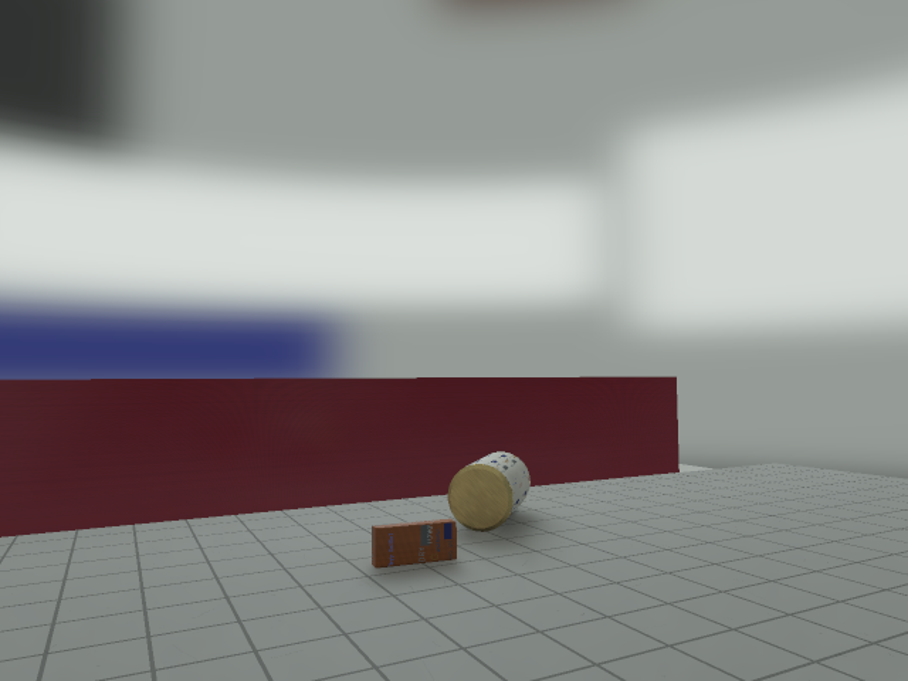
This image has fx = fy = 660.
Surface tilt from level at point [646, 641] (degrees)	0
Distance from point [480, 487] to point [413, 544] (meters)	0.128
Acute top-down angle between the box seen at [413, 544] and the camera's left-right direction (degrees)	21
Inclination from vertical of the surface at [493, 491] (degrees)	0
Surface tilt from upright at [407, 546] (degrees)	0
